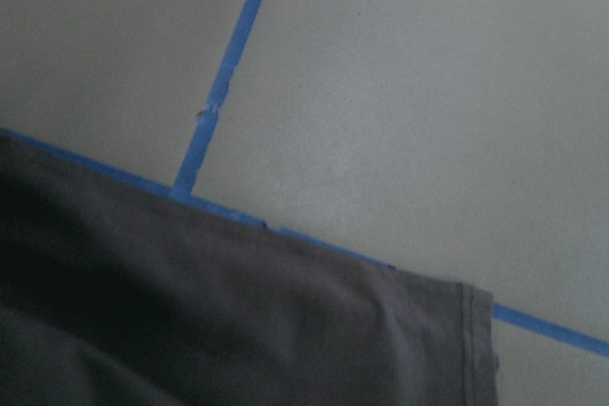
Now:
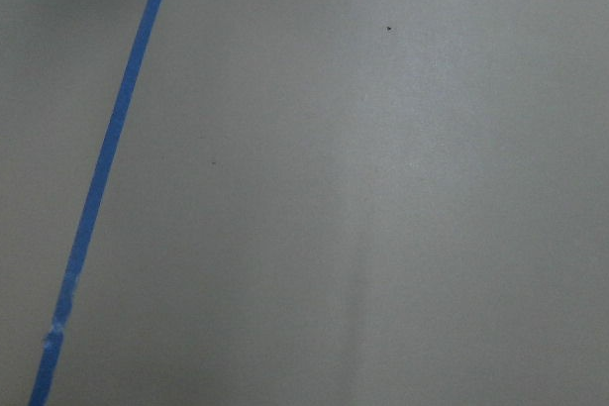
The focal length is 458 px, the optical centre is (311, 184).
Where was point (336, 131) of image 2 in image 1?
[454, 23]
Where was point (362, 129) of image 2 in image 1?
[475, 28]
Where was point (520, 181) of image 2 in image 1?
[588, 103]
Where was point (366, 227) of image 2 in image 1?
[482, 102]
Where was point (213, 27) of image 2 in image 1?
out of view
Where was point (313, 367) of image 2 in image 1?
[447, 202]
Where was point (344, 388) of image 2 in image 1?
[473, 225]
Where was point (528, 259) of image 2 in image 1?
[599, 161]
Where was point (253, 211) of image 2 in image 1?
[392, 62]
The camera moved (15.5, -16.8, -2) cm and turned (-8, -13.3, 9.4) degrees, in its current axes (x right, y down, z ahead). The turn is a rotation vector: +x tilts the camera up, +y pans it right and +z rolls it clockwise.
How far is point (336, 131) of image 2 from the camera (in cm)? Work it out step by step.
In image 1: (454, 23)
Lens distortion: small
Without the rotation = (454, 23) rotated by (8, 13.3, -9.4) degrees = (557, -111)
Shift in y = -111 − 131 = -242 px
Pixels from centre = -111 − 184 = -295 px
Depth = (focal length × move down − pixels from centre × move ahead) ÷ shift = (458 × (-16.8) − (-295) × (-2)) ÷ (-242) = (-7694.4 − 590) ÷ (-242) = -8284.4 ÷ (-242) = 34.2 cm
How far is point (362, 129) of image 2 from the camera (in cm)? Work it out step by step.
In image 1: (475, 28)
Lens distortion: small
Without the rotation = (475, 28) rotated by (8, 13.3, -9.4) degrees = (585, -112)
Shift in y = -112 − 129 = -241 px
Pixels from centre = -112 − 184 = -296 px
Depth = (focal length × move down − pixels from centre × move ahead) ÷ shift = (458 × (-16.8) − (-296) × (-2)) ÷ (-241) = (-7694.4 − 592) ÷ (-241) = -8286.4 ÷ (-241) = 34.4 cm
